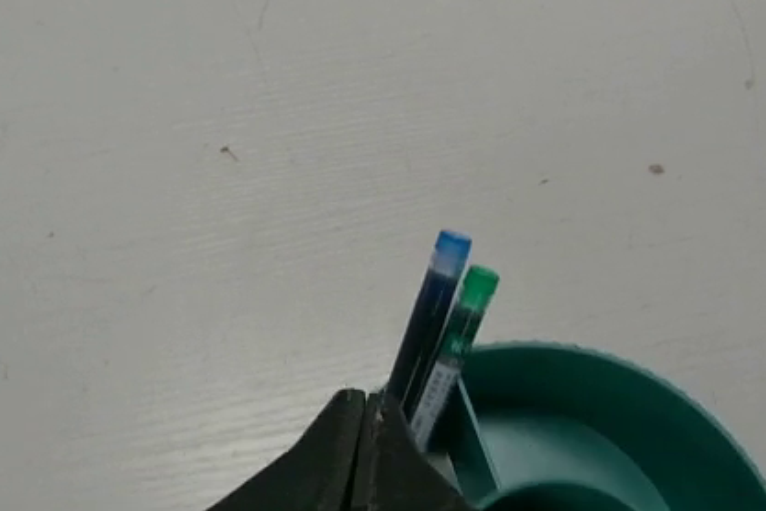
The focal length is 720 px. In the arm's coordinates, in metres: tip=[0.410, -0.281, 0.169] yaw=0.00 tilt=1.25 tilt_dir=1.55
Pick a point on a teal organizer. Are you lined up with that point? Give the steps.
Teal organizer: pixel (559, 434)
Where the gripper would land if lowered vertically: (358, 504)
Error right in the picture ≈ 0.075 m
Error up in the picture ≈ 0.023 m
Picture right, in the arm's axes = (cos(yaw), sin(yaw)) = (cos(0.00), sin(0.00)) = (1.000, 0.000)
Picture up, in the arm's axes = (-sin(yaw), cos(yaw)) = (0.000, 1.000)
Move = error right * picture right + error up * picture up = 0.075 * (1.000, 0.000) + 0.023 * (0.000, 1.000) = (0.075, 0.023) m
Goal = tip + move = (0.410, -0.281) + (0.075, 0.023) = (0.485, -0.258) m
Distance to move = sqrt(0.075^2 + 0.023^2) = 0.078 m
Lined up (within 0.02 m)? 0.078 >= 0.02, so no
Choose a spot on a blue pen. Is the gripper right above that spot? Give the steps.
Blue pen: pixel (452, 247)
Where the gripper would land if lowered vertically: (358, 504)
Error right in the picture ≈ 0.022 m
Error up in the picture ≈ 0.052 m
Picture right, in the arm's axes = (cos(yaw), sin(yaw)) = (cos(0.00), sin(0.00)) = (1.000, 0.000)
Picture up, in the arm's axes = (-sin(yaw), cos(yaw)) = (0.000, 1.000)
Move = error right * picture right + error up * picture up = 0.022 * (1.000, 0.000) + 0.052 * (0.000, 1.000) = (0.022, 0.052) m
Goal = tip + move = (0.410, -0.281) + (0.022, 0.052) = (0.432, -0.229) m
Distance to move = sqrt(0.022^2 + 0.052^2) = 0.056 m
Lined up (within 0.02 m)? 0.056 >= 0.02, so no
